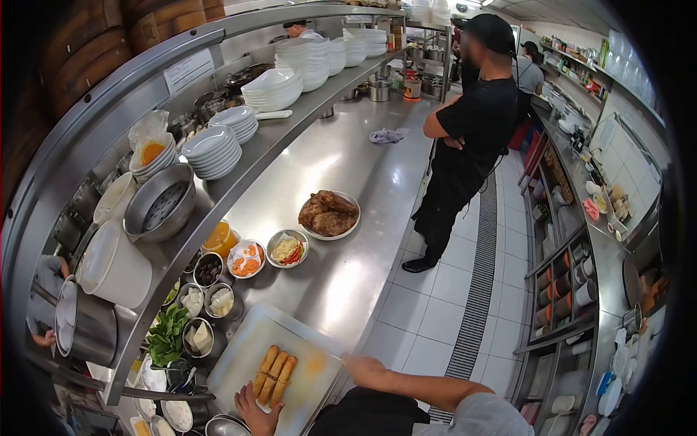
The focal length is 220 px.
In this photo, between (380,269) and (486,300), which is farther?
(486,300)

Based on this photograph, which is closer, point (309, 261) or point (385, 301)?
point (309, 261)

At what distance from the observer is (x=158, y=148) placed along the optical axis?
0.30 m

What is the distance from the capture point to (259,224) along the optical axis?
173.2cm

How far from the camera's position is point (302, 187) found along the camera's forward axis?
159.4 cm

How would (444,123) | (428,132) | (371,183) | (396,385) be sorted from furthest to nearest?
(371,183) → (428,132) → (444,123) → (396,385)

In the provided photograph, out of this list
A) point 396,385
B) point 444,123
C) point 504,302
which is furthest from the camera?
point 504,302

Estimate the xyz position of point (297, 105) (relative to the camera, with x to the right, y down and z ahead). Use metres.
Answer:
(-0.121, -0.344, 0.589)

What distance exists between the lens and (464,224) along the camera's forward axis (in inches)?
73.93

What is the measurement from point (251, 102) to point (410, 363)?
1639 millimetres

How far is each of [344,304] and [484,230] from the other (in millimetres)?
1814

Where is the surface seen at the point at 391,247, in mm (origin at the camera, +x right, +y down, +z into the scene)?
(190, 96, 783)

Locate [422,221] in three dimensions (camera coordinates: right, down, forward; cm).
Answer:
(48.2, 0.4, 122.5)

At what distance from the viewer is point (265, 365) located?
1.748 feet

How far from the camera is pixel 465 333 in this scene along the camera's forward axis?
1.29m

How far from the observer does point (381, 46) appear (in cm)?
89.6

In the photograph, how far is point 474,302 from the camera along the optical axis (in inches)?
56.24

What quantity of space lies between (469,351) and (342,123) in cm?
192.0

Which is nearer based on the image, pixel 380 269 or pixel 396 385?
pixel 396 385

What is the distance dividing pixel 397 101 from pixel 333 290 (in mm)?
1763

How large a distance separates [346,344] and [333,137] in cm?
136.4

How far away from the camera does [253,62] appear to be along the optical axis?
267.0 centimetres

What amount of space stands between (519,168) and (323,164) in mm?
2732
